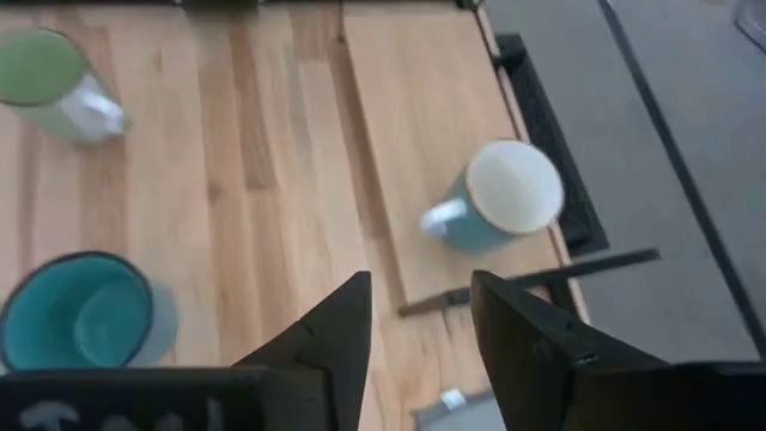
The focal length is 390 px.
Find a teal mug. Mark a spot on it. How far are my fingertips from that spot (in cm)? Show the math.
Where the fingertips would meet: at (422, 283), depth ≈ 10.9 cm
Teal mug: at (504, 201), depth ≈ 35.6 cm
Forward = object depth - fingertip depth = 35.6 - 10.9 = 24.7 cm
Right of the fingertips ≈ 9.9 cm
Down from the fingertips ≈ -3.3 cm
Straight-line distance = sqrt(forward^2 + right^2 + down^2) = sqrt(24.7^2 + 9.9^2 + (-3.3)^2) = 26.8 cm
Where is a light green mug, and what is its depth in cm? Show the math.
Position in the image: (54, 93)
Edges: (36, 123), (82, 53)
Apparent size = sqrt((82 - 36)^2 + (123 - 53)^2) = 84 px
Actual size ≈ 8.2 cm
Distance from the camera = focal length * actual size / apparent size = 390 * 8.2 / 84 = 38.1 cm
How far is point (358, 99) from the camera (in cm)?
49.6
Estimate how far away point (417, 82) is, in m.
0.521
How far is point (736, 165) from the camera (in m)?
1.826
